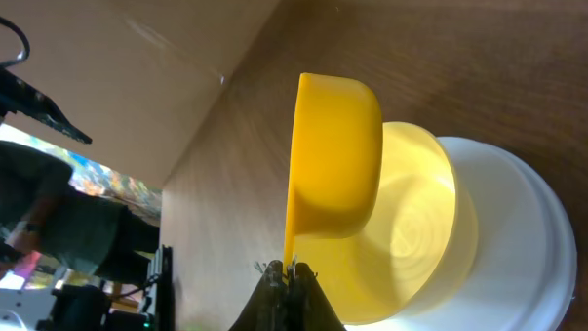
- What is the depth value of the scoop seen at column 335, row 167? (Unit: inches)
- approx. 3.8 inches
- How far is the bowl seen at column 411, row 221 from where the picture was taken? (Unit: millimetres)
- approx. 207 millimetres
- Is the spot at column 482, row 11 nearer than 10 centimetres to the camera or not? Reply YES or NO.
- NO
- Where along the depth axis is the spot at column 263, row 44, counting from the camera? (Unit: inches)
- approx. 31.3 inches
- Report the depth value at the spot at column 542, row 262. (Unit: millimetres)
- approx. 149 millimetres
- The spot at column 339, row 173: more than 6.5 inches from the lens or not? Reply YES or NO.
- NO
